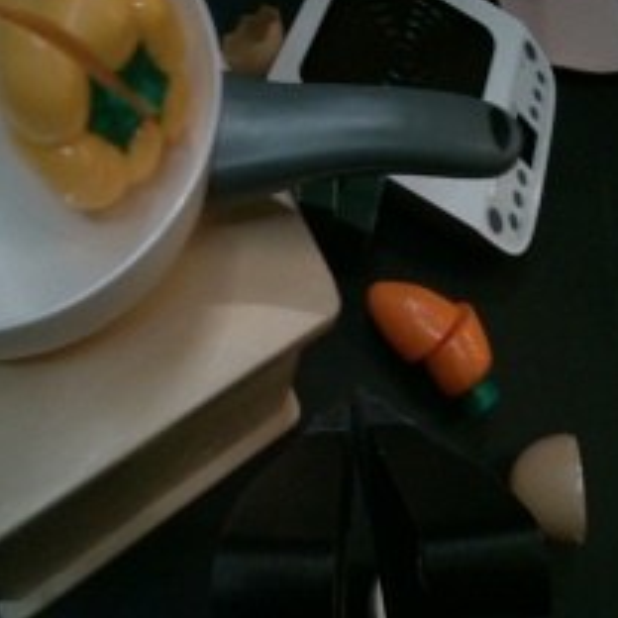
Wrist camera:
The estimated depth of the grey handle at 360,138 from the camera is 13 centimetres.
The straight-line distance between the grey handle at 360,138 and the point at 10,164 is 11 centimetres.
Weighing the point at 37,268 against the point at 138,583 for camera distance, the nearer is the point at 37,268.
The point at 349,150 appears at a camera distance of 13 centimetres.
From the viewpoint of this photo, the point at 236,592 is 7 centimetres away.
